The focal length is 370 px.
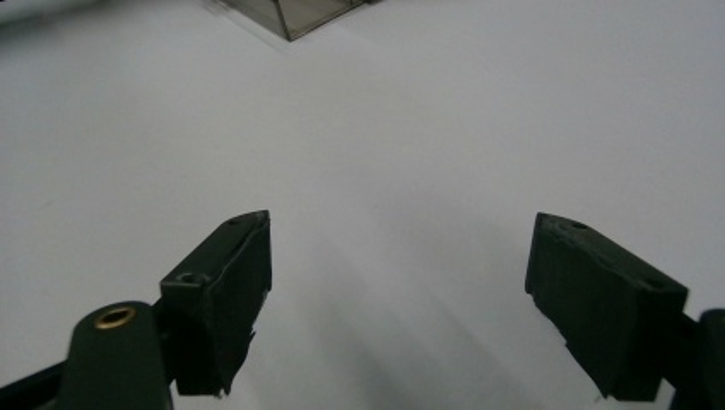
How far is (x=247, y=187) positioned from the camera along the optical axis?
0.184 metres

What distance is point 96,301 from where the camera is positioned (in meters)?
0.152

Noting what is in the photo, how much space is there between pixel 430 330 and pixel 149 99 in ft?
0.768

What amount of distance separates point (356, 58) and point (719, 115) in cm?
19.6

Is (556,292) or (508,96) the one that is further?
(508,96)

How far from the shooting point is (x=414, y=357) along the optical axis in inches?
4.84

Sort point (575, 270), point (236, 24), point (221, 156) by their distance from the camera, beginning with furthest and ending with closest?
point (236, 24), point (221, 156), point (575, 270)

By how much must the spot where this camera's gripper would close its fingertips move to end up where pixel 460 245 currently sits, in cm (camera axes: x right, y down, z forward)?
(3.1, 1.0, 3.6)

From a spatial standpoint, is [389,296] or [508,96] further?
[508,96]

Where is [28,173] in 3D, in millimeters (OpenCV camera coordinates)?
(-192, -18, 213)

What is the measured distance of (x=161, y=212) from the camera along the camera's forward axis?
179 millimetres

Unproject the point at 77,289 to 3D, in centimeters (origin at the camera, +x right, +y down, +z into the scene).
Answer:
(-12.1, 3.6, 15.7)

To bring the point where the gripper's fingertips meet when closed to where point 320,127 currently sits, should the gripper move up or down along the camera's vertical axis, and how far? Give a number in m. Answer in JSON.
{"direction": "up", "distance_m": 0.050}

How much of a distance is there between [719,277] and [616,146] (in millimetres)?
69

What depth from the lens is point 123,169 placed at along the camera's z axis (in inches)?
8.02

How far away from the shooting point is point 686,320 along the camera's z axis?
0.209 feet

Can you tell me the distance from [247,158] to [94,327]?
0.145 meters

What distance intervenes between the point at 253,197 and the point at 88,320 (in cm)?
11.8

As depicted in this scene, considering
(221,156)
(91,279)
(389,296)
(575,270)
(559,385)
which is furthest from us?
(221,156)

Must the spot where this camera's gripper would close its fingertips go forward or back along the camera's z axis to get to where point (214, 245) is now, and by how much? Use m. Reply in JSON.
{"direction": "back", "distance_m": 0.034}

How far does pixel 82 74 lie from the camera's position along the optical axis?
0.283 m

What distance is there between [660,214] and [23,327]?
10.18 inches

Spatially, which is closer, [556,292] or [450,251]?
[556,292]

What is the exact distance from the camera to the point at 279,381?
0.405 ft

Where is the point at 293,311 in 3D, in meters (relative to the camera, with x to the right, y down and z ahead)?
(-0.026, 0.040, 0.139)

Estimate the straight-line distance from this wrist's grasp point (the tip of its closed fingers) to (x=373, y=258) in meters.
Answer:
0.040

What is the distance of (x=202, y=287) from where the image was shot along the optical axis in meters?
0.063
